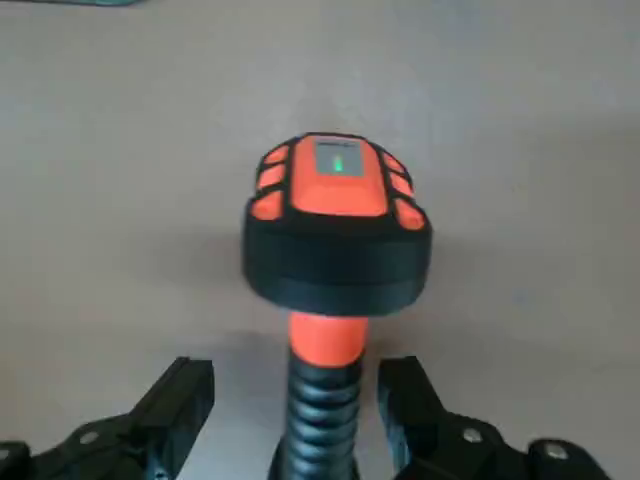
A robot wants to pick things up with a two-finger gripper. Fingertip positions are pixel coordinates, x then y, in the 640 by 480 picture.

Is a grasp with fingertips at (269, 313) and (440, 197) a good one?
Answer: Yes

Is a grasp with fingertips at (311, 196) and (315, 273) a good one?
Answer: No

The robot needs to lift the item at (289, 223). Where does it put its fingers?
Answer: [[224, 219], [455, 207]]

